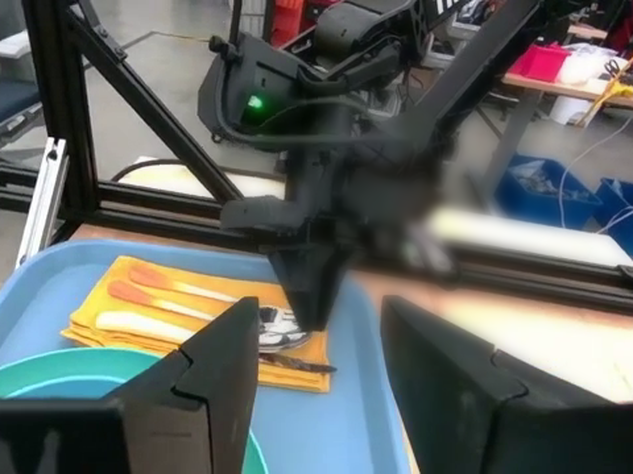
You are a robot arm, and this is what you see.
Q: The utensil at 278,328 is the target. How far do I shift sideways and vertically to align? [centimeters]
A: The horizontal and vertical correction to target the utensil at 278,328 is 1.0cm left and 16.3cm down.
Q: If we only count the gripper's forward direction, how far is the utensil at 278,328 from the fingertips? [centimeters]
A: Projected onto the approach axis, the distance from the fingertips to the utensil at 278,328 comes to 24.9cm.
